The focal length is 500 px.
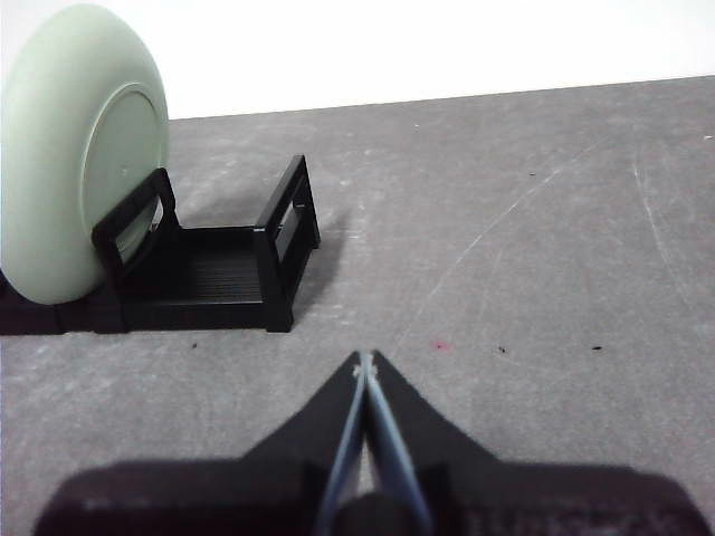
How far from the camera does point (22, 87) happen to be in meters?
0.253

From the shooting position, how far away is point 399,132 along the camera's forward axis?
0.642 metres

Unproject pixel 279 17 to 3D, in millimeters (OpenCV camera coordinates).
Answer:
(-122, -352, 714)

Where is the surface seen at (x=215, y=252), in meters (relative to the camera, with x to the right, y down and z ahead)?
(-0.127, -0.011, 0.423)

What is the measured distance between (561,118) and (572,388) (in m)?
0.440

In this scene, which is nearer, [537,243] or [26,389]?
[26,389]

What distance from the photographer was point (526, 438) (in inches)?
9.80

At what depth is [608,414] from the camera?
0.255 m

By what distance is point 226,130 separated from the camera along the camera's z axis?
2.364 ft

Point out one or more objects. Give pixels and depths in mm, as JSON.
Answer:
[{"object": "rack", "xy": [213, 269], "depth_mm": 401}, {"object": "green plate", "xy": [73, 156], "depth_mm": 282}]

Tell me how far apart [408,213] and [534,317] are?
0.564ft

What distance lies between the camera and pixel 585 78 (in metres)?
0.721

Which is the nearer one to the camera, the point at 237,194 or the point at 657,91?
the point at 237,194

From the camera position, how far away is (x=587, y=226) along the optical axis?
40.4cm

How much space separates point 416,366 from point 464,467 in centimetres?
24.3

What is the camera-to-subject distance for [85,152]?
29.0 centimetres

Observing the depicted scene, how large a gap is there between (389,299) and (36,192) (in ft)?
0.718

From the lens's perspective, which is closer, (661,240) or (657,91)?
(661,240)
